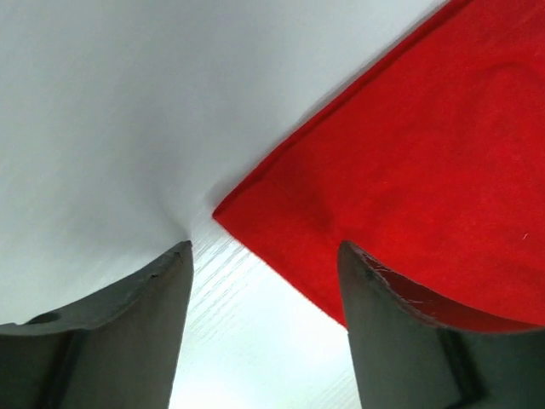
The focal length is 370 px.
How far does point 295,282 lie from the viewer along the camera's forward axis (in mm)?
172

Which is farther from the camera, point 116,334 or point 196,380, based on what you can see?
point 196,380

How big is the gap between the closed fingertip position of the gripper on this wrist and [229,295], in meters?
0.03

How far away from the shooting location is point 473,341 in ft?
0.17

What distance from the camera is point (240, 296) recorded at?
0.17 m

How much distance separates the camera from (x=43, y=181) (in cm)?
13.1

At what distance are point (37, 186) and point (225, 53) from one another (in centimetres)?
8.3

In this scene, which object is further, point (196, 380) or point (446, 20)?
point (196, 380)

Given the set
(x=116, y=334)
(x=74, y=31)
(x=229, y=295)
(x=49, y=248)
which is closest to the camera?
(x=116, y=334)

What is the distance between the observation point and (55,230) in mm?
139

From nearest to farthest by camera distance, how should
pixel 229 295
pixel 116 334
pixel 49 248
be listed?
pixel 116 334
pixel 49 248
pixel 229 295

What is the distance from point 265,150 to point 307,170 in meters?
0.02

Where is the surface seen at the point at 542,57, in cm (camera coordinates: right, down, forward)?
(11.6, -6.3, 15.7)

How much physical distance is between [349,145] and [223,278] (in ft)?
0.26

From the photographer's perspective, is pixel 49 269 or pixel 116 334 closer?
pixel 116 334

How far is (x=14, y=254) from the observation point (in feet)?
0.46

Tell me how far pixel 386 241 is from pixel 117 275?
0.12m

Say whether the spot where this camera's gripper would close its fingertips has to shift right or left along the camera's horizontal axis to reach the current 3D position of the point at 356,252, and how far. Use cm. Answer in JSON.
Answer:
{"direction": "right", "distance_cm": 3.2}

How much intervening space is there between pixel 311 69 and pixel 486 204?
0.364 feet

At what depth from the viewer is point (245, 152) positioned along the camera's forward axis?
144mm

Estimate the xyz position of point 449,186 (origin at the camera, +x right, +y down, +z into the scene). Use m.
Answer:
(0.082, -0.008, 0.170)

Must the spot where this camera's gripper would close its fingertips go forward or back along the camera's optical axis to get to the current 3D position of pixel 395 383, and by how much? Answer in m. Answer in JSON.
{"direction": "back", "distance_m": 0.066}

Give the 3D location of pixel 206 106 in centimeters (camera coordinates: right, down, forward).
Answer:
(-2.4, -3.6, 13.5)

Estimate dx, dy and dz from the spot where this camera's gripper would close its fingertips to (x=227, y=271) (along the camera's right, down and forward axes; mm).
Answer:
(-16, 10, 13)

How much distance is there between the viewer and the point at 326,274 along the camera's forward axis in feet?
0.57

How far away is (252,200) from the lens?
0.15 meters

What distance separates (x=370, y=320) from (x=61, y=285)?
12.2 centimetres
